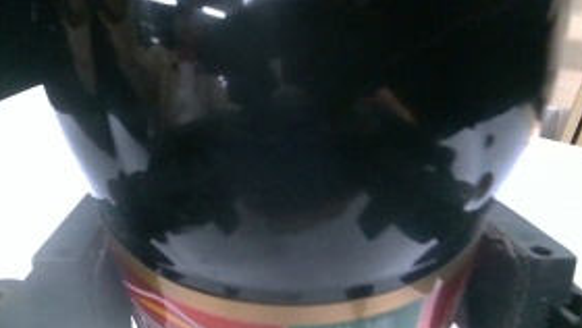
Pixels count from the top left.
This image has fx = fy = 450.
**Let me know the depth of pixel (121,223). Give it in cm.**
6.2 cm

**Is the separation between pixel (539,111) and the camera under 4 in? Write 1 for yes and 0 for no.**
1

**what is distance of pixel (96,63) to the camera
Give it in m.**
0.049 m

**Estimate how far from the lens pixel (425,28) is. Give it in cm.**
4.6 cm

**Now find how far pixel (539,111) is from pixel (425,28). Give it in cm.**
2.3 cm

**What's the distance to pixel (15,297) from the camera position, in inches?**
2.5 in

